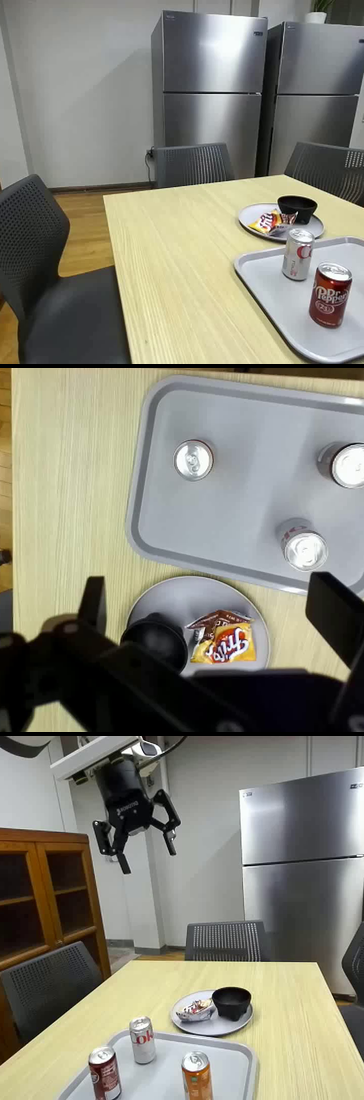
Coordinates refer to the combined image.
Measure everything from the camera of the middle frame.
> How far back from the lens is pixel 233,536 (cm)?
~64.9 cm
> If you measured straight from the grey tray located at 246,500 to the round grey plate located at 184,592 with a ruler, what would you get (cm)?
~19.6 cm
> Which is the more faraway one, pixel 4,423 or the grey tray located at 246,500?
Pixel 4,423
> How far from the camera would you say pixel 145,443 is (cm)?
~61.5 cm
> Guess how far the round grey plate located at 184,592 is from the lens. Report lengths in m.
~0.689 m
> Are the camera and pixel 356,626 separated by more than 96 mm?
Yep
